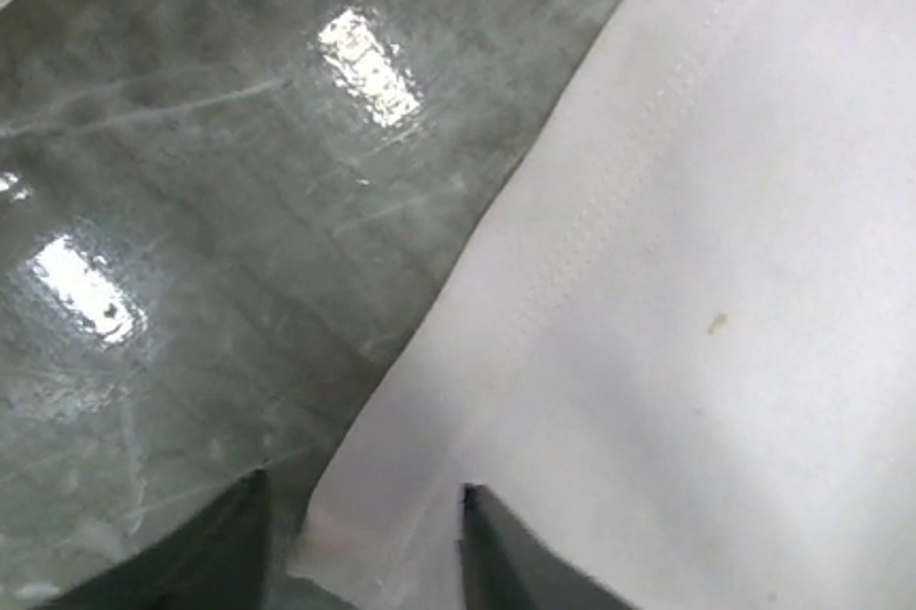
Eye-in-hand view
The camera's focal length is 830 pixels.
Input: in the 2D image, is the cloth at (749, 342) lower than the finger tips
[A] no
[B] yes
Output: A
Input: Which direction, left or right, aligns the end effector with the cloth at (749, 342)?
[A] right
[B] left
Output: A
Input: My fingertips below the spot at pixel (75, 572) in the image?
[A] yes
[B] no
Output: B
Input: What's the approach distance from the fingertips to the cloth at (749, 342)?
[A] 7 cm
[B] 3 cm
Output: B
